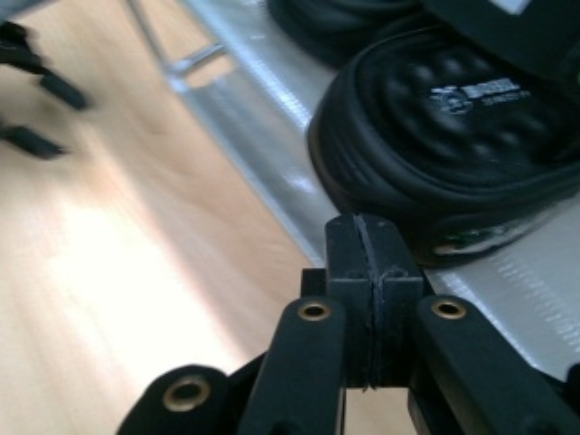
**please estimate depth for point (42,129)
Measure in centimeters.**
39.0 centimetres.

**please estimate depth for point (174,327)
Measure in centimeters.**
31.0 centimetres.

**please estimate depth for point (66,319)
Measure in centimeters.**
32.1 centimetres.

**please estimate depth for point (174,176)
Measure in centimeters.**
35.8 centimetres.

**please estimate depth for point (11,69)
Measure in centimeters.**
42.1 centimetres.

